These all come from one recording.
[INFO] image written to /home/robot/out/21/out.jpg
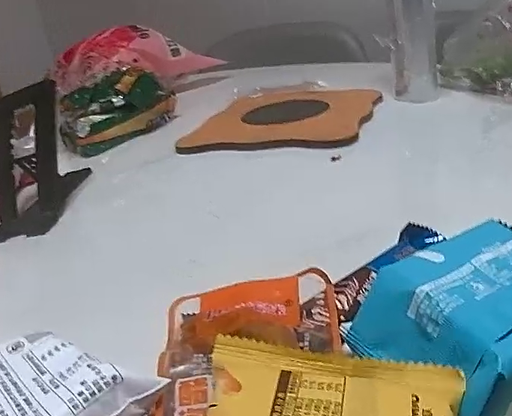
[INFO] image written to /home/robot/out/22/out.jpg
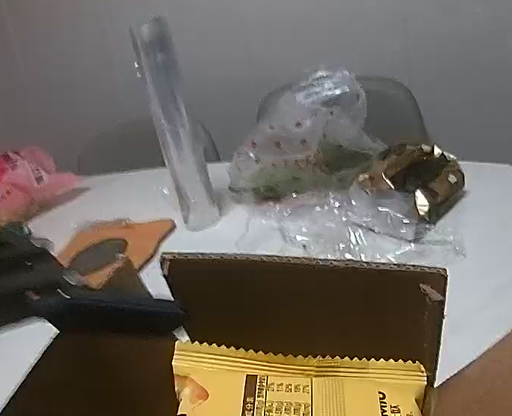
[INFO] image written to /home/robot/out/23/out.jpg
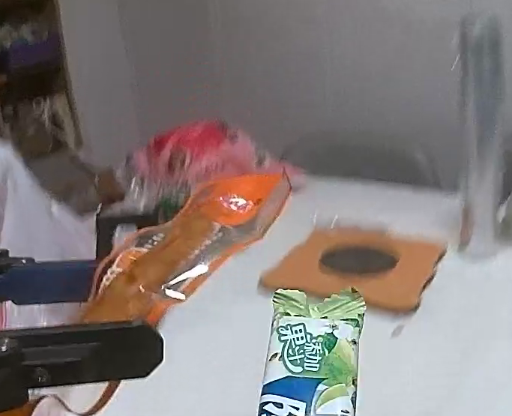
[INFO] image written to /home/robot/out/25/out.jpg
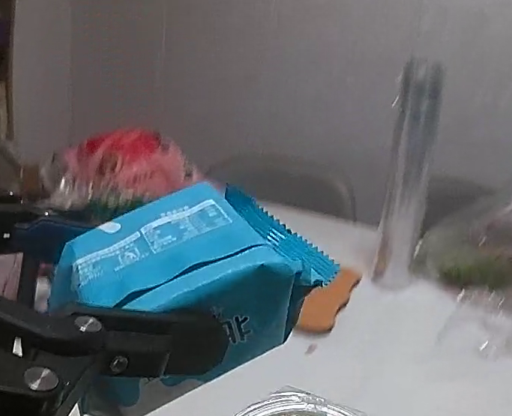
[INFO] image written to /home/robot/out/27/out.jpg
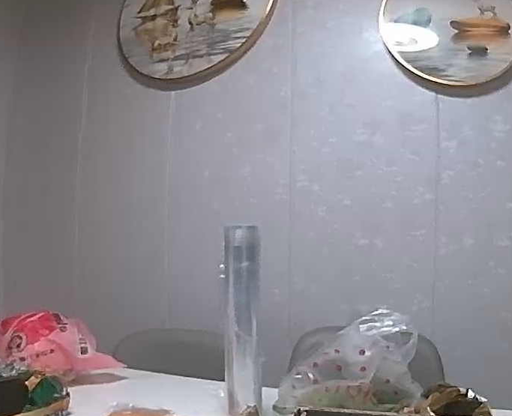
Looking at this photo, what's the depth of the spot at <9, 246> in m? about 1.724 m
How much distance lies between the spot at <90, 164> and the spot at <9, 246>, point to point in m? about 0.533 m
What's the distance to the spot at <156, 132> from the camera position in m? about 1.485 m
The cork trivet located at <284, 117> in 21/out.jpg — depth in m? about 0.484 m
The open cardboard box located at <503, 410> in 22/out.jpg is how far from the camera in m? about 0.135 m
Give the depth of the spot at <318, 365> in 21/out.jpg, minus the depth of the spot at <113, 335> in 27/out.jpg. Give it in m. -1.354 m
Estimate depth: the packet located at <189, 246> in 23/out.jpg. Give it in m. about 0.138 m
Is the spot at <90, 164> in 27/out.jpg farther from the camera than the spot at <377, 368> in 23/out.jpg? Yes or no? yes
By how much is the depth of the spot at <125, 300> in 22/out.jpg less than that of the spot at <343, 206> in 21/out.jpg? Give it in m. 0.131 m
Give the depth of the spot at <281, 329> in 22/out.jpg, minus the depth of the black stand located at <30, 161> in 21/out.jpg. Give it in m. -0.205 m
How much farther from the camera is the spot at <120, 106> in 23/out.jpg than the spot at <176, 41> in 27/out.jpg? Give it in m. 0.265 m
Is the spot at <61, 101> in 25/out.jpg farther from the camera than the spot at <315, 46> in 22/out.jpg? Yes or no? yes
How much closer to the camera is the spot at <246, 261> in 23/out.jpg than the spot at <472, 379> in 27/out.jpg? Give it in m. 0.445 m
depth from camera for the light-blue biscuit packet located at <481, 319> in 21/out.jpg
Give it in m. about 0.135 m
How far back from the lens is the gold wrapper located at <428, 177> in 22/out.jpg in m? about 0.568 m
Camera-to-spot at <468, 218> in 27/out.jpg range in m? about 1.107 m
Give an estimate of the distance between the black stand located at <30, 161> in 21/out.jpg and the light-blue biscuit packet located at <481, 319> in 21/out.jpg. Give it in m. about 0.415 m
